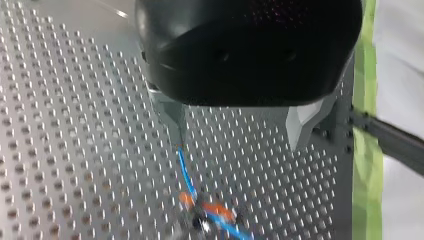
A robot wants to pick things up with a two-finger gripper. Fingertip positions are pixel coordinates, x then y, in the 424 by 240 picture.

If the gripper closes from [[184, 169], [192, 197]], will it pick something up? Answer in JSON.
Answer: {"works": false, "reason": "finger_hits_object"}

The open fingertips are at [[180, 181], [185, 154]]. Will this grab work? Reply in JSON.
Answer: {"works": false, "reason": "slips"}

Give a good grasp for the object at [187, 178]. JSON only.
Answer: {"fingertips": [[173, 185], [201, 181]]}

